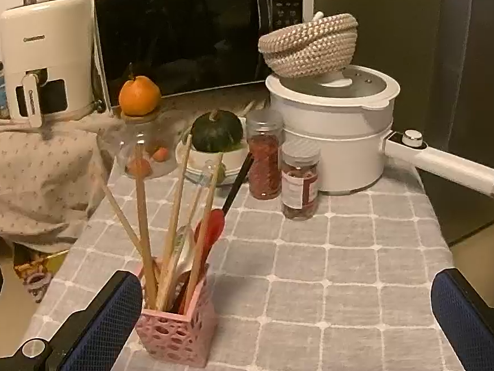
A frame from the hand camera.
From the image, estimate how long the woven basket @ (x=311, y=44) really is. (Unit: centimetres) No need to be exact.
16 cm

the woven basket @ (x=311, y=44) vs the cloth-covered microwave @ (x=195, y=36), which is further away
The cloth-covered microwave

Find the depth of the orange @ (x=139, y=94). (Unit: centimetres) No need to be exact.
57 cm

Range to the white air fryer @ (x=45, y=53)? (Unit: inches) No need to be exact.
23 in

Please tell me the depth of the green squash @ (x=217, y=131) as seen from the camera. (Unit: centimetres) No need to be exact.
61 cm

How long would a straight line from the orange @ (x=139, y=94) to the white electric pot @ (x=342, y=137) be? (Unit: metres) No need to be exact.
0.36 m

